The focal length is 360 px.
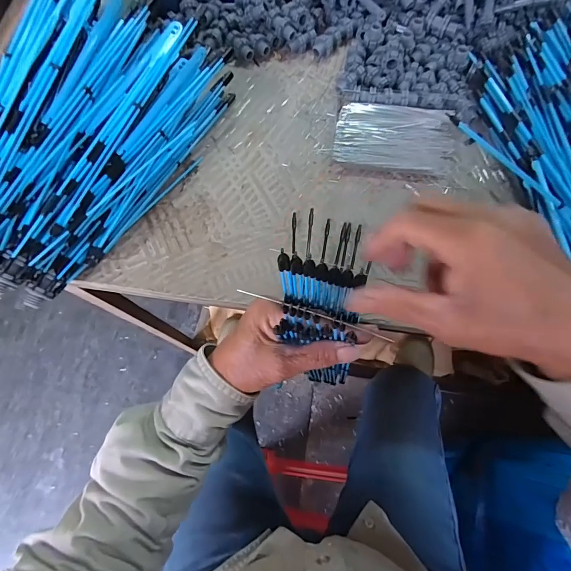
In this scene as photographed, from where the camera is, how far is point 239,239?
0.38 metres

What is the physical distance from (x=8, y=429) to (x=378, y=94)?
124.8 centimetres

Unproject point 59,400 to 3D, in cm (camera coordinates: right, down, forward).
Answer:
(-66.3, 33.7, 105.7)

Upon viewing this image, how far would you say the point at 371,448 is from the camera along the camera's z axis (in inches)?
19.79

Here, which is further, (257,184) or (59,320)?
(59,320)

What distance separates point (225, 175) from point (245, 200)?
0.131 feet

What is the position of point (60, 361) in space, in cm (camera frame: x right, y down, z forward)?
(-68.4, 23.2, 109.8)

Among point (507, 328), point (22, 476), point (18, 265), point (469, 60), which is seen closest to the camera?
point (507, 328)

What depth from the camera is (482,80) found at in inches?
15.66

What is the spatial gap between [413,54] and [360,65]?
68 millimetres

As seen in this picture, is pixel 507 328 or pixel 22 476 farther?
pixel 22 476

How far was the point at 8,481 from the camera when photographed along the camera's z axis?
3.280ft

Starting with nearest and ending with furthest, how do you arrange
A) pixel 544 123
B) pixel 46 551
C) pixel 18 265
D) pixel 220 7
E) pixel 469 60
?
pixel 46 551 < pixel 18 265 < pixel 544 123 < pixel 469 60 < pixel 220 7

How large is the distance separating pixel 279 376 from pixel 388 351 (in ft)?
2.33

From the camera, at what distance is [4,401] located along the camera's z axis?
1.04m

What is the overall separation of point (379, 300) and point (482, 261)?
55 millimetres

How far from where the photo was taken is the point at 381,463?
19.03 inches

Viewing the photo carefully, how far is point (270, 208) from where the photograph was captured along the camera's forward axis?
39.0cm

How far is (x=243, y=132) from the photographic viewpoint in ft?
1.40

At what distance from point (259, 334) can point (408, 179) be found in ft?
0.84

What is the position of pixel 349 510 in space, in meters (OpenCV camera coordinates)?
(0.086, 0.300, 0.481)

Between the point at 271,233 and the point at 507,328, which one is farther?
the point at 271,233

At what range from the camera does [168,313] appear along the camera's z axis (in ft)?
3.67
